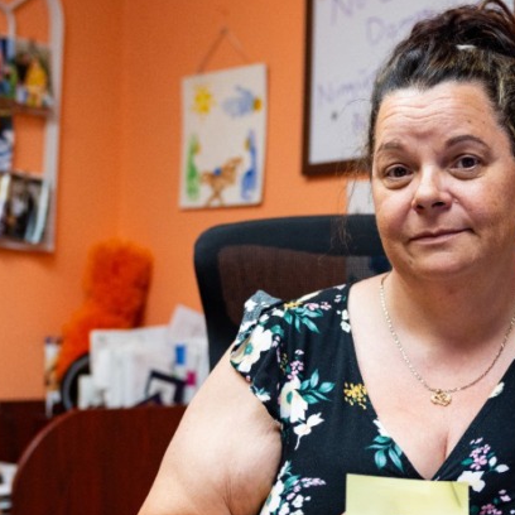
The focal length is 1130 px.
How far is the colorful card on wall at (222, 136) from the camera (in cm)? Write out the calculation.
Edges: (224, 69), (222, 208)
True size ≈ 34.8 cm
Apparent size = sqrt((224 - 222)^2 + (208 - 69)^2) = 139 px
Depth = focal length * true size / apparent size = 1130 * 34.8 / 139 = 282.9 cm
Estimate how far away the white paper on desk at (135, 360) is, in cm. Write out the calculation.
Edges: (89, 365), (172, 365)
True size ≈ 19.4 cm
Apparent size = 172 - 89 = 83 px
Depth = focal length * true size / apparent size = 1130 * 19.4 / 83 = 264.1 cm
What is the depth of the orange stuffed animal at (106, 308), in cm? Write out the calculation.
Edges: (107, 239), (57, 385)
True size ≈ 40.2 cm
Apparent size = sqrt((107 - 57)^2 + (385 - 239)^2) = 154 px
Depth = focal length * true size / apparent size = 1130 * 40.2 / 154 = 295.0 cm
